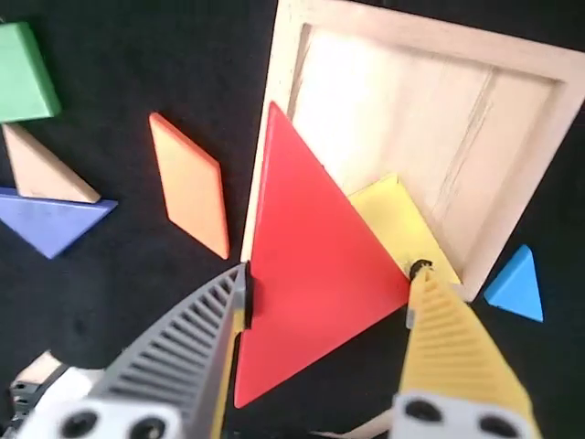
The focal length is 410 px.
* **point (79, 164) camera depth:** 18.6 centimetres
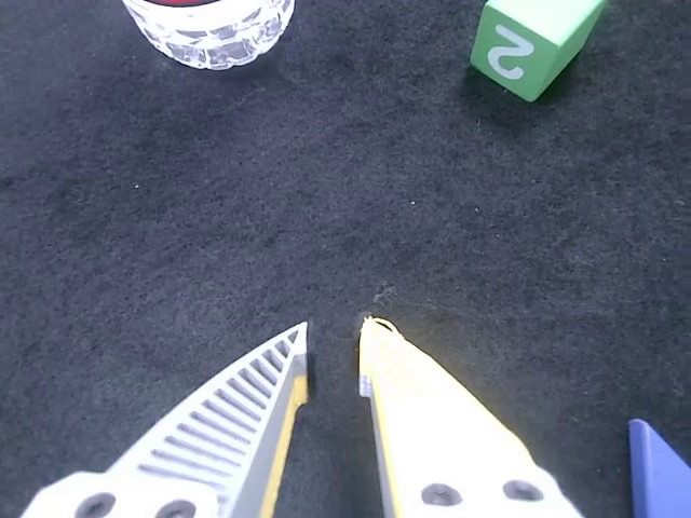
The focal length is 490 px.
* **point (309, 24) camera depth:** 18.1 centimetres
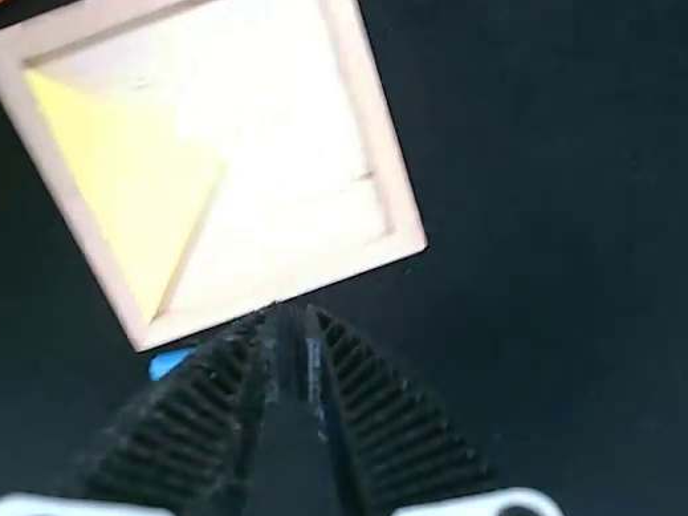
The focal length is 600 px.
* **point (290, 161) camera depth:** 22.7 centimetres
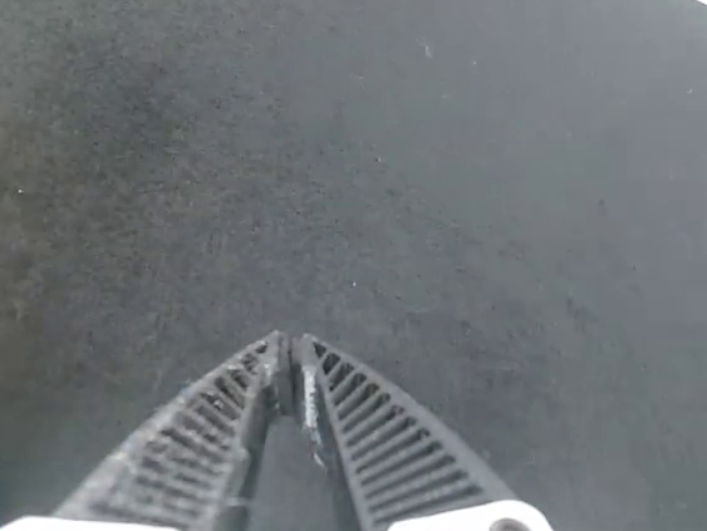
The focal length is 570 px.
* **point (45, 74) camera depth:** 20.1 centimetres
